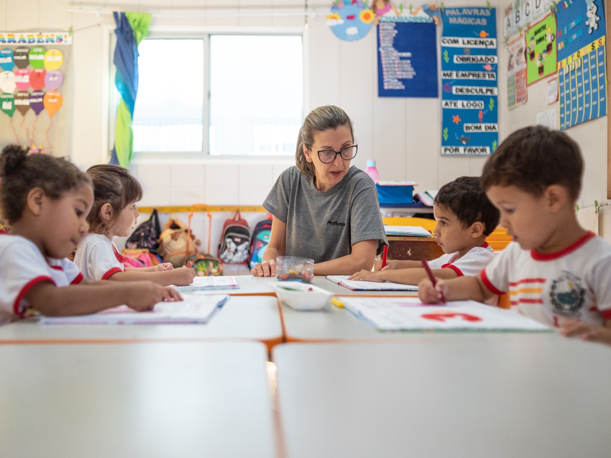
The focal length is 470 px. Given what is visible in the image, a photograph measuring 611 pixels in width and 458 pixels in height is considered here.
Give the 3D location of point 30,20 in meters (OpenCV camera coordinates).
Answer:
(-2.15, -1.63, 3.66)

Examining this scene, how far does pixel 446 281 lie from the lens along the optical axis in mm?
985

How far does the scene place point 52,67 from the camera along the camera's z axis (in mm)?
3643

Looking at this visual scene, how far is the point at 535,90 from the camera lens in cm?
320

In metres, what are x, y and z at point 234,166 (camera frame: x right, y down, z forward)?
(-0.57, -0.50, 3.73)

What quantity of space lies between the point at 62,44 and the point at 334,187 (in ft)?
9.74

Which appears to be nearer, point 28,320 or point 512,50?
point 28,320

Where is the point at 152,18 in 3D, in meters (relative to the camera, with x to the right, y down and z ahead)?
(-1.21, -1.66, 3.70)

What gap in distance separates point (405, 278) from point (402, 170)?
8.46 ft

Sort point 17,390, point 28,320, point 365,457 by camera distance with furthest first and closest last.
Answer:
point 28,320
point 17,390
point 365,457

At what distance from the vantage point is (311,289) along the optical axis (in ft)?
2.97

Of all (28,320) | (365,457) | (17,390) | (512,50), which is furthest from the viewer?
(512,50)

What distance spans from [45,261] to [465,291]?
0.82 metres

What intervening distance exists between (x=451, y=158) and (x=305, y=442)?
3657 millimetres

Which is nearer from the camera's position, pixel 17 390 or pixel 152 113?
pixel 17 390

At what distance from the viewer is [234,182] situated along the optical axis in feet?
12.2

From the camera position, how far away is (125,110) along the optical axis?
11.9ft

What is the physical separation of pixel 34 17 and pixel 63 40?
11.3 inches

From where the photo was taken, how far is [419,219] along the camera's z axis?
286 cm

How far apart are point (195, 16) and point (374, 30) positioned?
1.41 m

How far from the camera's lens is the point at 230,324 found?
2.40 feet

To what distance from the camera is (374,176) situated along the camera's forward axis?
336 centimetres

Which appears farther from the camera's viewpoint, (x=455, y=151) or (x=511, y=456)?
(x=455, y=151)
